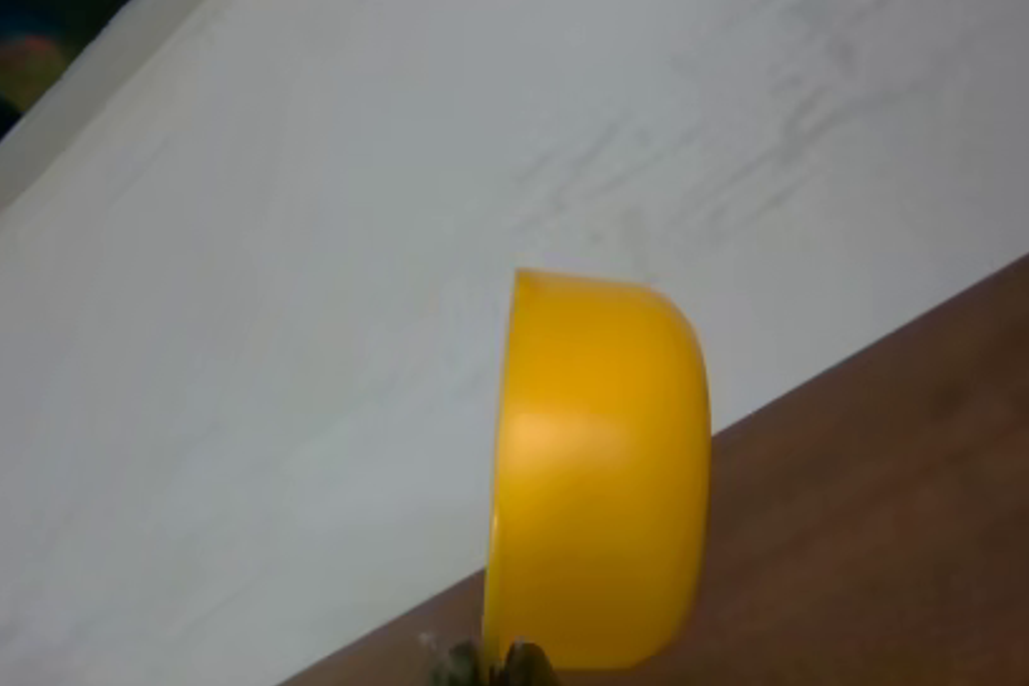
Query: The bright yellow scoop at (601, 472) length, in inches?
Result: approximately 2.1 in
